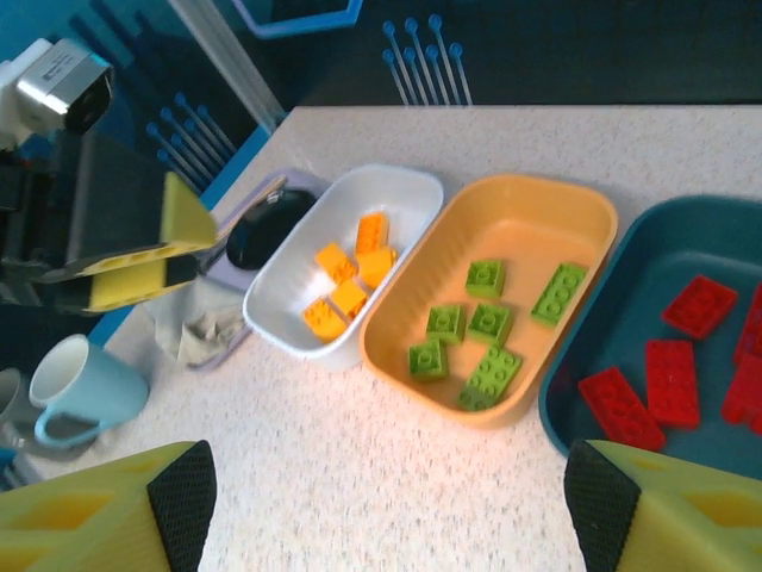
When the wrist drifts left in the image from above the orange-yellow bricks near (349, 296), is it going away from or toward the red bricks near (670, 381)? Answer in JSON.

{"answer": "away from"}

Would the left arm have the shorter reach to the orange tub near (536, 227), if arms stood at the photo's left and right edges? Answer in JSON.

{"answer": "no"}

